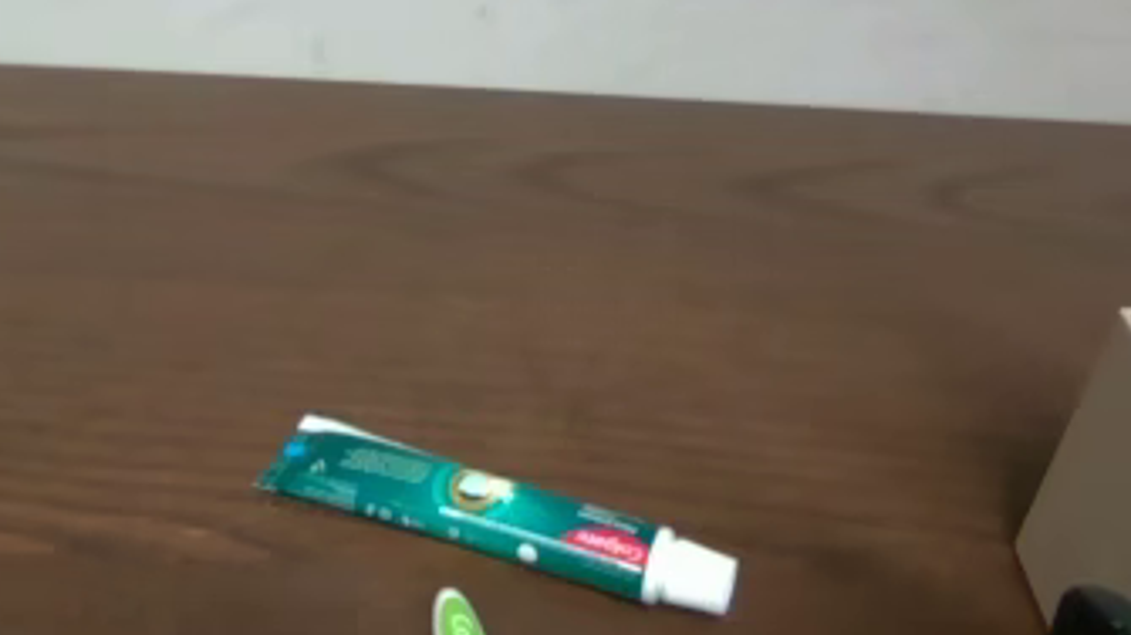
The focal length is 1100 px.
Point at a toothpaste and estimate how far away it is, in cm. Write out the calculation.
Position in the image: (346, 467)
Edge pixels: (285, 451), (732, 584)
Size in pixels = sqrt((732 - 285)**2 + (584 - 451)**2) = 466 px
True size ~ 14.0 cm
Depth = focal length * true size / size in pixels = 1100 * 14.0 / 466 = 33.0 cm
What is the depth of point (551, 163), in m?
0.544
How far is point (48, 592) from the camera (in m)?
0.301
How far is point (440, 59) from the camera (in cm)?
60.8
